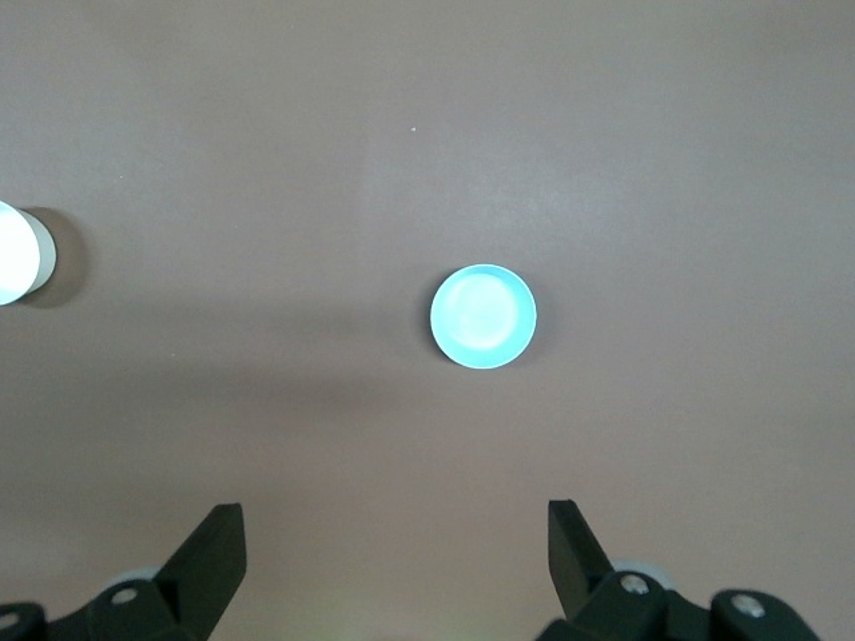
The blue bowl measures 12.3 centimetres across.
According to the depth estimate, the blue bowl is 61.8 centimetres from the camera.
